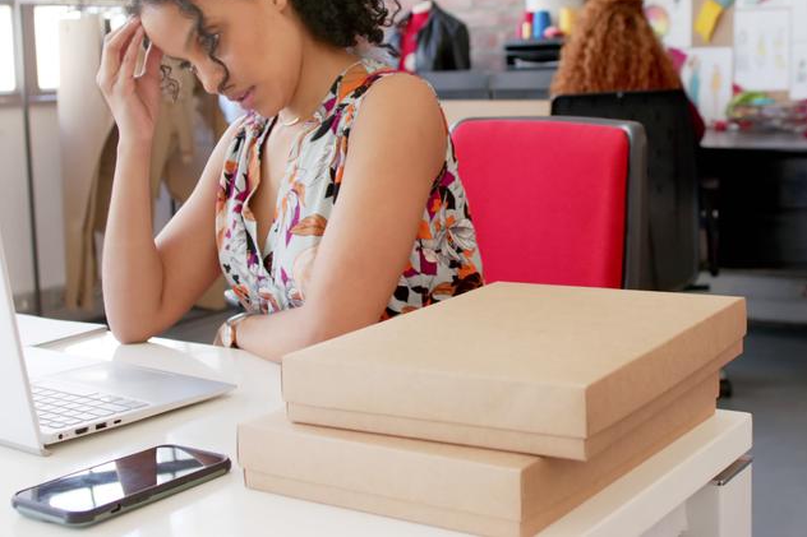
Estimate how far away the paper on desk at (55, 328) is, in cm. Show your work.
Edge pixels: (17, 328), (103, 328)
True span across the line of sight: about 11.4 cm
Apparent span = 103 - 17 = 86 px
Focal length: about 1160 px
Distance = focal length * true span / apparent span = 1160 * 11.4 / 86 = 153.8 cm
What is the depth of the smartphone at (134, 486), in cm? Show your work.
Edge pixels: (27, 517), (220, 453)
True span across the line of sight: about 15.6 cm
Apparent span = sqrt((220 - 27)^2 + (517 - 453)^2) = 203 px
Distance = focal length * true span / apparent span = 1160 * 15.6 / 203 = 89.1 cm
